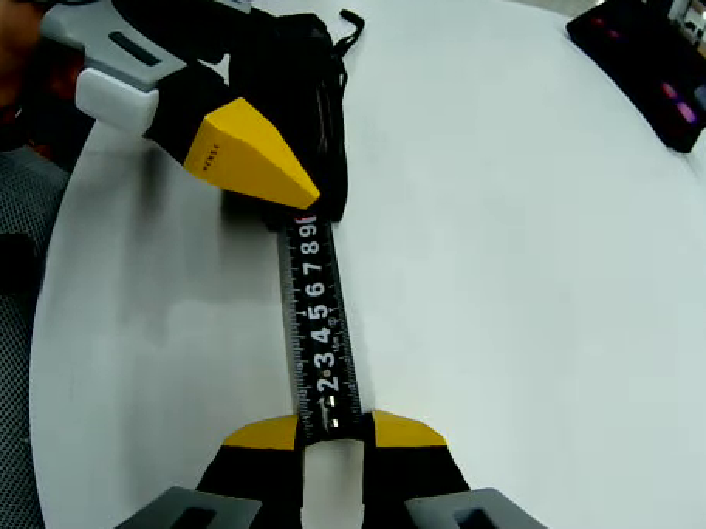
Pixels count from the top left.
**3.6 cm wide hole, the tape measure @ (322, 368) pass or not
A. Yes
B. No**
A.

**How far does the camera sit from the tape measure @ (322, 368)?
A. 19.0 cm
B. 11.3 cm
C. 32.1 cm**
B.

